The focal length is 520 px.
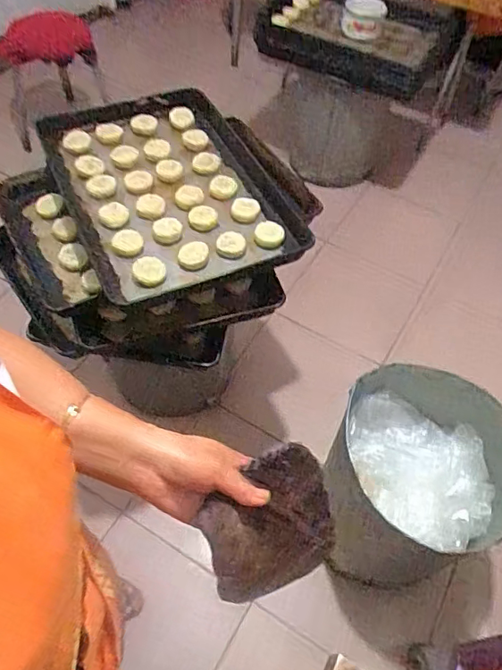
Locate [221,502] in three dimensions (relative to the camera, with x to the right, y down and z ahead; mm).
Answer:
(-27, 149, 466)

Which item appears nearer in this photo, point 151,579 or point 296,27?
point 151,579

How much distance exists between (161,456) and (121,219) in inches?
28.19

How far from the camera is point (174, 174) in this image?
1134mm

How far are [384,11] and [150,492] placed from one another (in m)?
1.987

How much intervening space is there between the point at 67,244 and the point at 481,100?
2.191 m

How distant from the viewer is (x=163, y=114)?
1.290 m

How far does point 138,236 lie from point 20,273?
10.18 inches

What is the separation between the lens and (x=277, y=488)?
0.492m

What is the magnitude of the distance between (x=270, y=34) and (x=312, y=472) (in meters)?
2.027

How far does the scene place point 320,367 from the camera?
1.796 m

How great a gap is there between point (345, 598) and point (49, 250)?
104.3cm

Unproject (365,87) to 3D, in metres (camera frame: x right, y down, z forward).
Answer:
(0.399, -0.859, 1.822)

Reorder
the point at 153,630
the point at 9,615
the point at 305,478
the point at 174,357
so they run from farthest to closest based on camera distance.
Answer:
the point at 153,630
the point at 174,357
the point at 305,478
the point at 9,615

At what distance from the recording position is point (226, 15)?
2375mm

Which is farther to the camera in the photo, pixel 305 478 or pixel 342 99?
pixel 342 99

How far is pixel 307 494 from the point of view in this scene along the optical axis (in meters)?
0.514

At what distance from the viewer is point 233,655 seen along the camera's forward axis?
123.7 cm

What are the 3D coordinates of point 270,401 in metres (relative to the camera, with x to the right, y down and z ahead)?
(0.059, 0.204, 1.603)

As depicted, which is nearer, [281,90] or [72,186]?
[72,186]

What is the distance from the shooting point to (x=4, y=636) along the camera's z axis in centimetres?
23.2

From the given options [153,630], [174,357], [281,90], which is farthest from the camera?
[281,90]

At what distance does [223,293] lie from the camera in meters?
1.010
